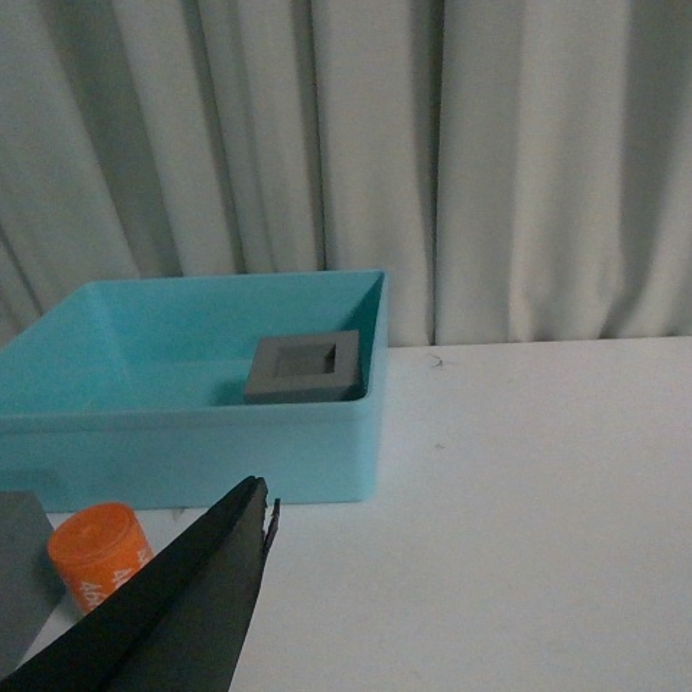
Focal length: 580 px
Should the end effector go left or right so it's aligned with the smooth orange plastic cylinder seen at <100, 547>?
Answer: left
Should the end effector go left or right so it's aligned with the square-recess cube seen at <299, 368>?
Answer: left
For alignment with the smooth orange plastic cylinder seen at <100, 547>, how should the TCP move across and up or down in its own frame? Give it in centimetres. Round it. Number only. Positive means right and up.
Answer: -19, -18
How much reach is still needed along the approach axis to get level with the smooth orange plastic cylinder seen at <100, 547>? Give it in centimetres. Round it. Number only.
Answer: 15
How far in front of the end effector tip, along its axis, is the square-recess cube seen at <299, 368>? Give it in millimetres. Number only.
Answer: 333
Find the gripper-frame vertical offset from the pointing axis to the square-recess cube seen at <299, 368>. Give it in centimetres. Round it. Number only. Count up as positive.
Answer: -18
